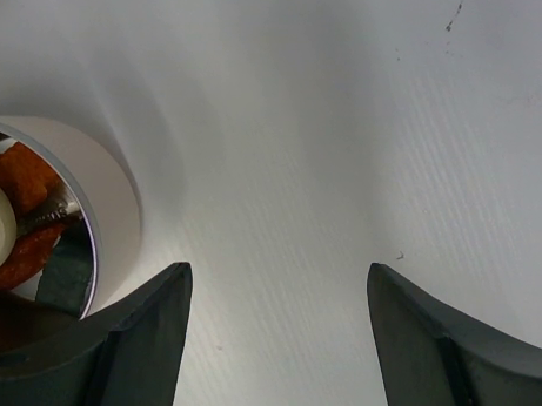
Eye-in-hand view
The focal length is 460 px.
Which is nearer to us in this shot, the surface at column 314, row 34 or the surface at column 530, row 390?
The surface at column 530, row 390
Which is nearer to us in this shot, the surface at column 49, row 347 or the surface at column 323, row 347?
The surface at column 49, row 347
In this photo, does the surface at column 513, row 100 lie less than 400 millimeters from the point the shot was taken from?
Yes
Find the depth of the surface at column 336, row 122. No need to be exact.
241 millimeters
How far is the surface at column 323, row 347 from the surface at column 49, row 347? No need to be exact.
206 millimeters
How far apart, point to point, are the surface at column 513, row 100 and the surface at column 336, row 122? No need to be exact.
91 millimeters
Camera distance of the surface at column 497, row 185? No need to be exact.
241 millimeters
